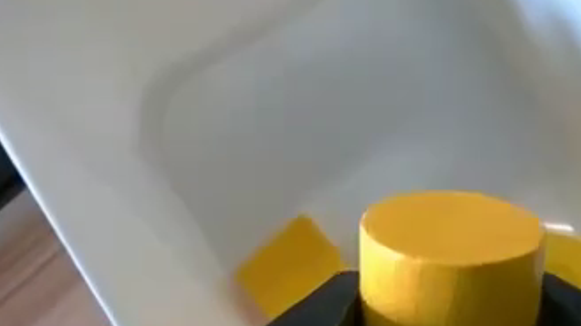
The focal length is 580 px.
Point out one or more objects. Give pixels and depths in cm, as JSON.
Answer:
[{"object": "yellow cylinder block", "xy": [450, 294], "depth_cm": 7.7}]

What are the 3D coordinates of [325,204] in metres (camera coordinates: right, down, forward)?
(0.012, 0.014, 0.200)

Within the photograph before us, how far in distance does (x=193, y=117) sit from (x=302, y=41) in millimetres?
46

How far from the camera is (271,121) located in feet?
0.680

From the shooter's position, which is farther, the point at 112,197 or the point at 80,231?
the point at 112,197

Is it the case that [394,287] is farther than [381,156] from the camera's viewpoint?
No

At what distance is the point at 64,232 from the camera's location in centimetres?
12.6

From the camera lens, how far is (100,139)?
0.183 m

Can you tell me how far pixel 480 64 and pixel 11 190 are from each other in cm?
16.8

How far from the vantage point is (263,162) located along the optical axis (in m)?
0.205

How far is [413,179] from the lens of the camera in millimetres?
197

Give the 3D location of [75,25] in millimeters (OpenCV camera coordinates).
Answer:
(-52, -34, 157)

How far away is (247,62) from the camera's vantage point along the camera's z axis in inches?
8.32

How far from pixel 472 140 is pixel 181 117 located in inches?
4.01

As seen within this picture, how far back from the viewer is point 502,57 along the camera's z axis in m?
0.197

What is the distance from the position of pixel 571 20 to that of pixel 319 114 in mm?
89

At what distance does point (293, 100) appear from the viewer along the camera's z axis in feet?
0.681

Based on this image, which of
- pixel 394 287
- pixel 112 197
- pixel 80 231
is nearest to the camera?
pixel 394 287
